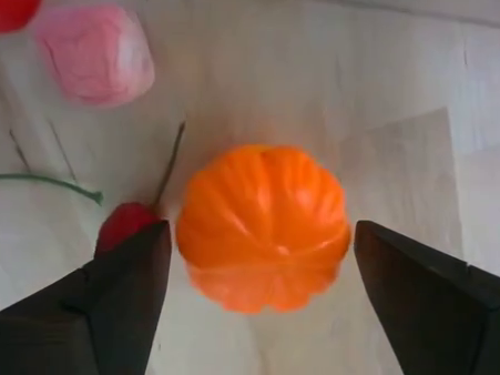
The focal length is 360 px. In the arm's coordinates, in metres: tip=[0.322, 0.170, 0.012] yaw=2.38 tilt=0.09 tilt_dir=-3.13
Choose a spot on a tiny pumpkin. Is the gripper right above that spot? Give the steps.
Tiny pumpkin: pixel (264, 232)
Going straight down, the gripper lands at: (275, 236)
Gap right in the picture ~ -0.005 m
Gap up in the picture ~ 0.007 m
Picture right, in the arm's axes = (cos(yaw), sin(yaw)) = (cos(2.38), sin(2.38)) = (-0.724, 0.690)
Picture up, in the arm's axes = (-sin(yaw), cos(yaw)) = (-0.690, -0.724)
Move = gap right * picture right + gap up * picture up = -0.005 * (-0.724, 0.690) + 0.007 * (-0.690, -0.724) = (-0.001, -0.009) m
Goal = tip + move = (0.322, 0.170) + (-0.001, -0.009) = (0.321, 0.161) m
Length of the move = sqrt((-0.001)**2 + (-0.009)**2) = 0.009 m
Lined up (within 0.02 m)? 0.009 < 0.02, so yes
